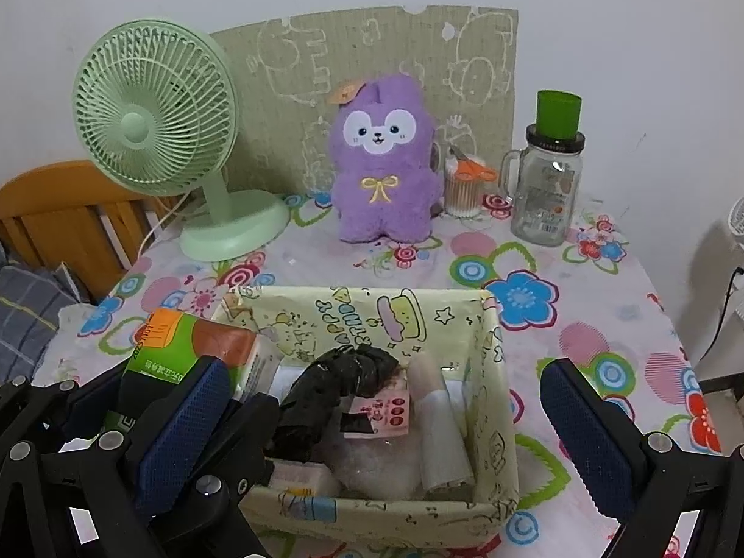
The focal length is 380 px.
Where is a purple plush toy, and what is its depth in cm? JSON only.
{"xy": [384, 166], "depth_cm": 44.2}
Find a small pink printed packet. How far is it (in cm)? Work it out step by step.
Pixel: (382, 409)
Opposite edges: (348, 407), (410, 405)
Size in pixels = sqrt((410 - 348)^2 + (407 - 405)^2) = 62 px
Real size ≈ 4.1 cm
Distance from the camera = focal length * real size / size in pixels = 380 * 4.1 / 62 = 25.1 cm
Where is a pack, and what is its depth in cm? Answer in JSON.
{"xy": [174, 343], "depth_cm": 12.0}
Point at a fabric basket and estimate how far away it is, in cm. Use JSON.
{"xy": [499, 384], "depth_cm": 19.1}
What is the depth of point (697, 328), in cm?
69.7
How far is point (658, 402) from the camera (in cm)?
25.3
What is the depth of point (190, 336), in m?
0.122
